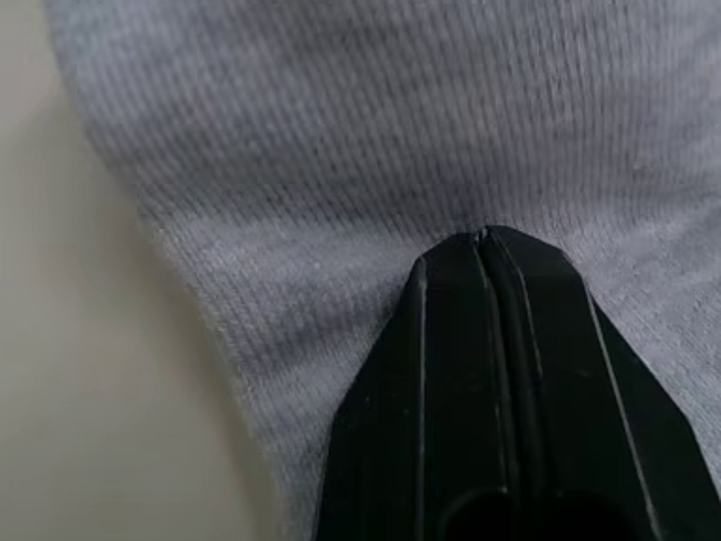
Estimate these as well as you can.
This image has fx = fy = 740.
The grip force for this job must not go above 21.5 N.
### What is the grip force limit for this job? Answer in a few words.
21.5 N

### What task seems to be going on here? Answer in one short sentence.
A gripper seems to be handling a piece of grey ribbed fabric.

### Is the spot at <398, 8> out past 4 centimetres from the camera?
Yes.

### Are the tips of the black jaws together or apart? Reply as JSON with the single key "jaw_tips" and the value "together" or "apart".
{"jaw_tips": "together"}

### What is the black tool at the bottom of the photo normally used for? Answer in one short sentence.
It is used to grasp and hold things.

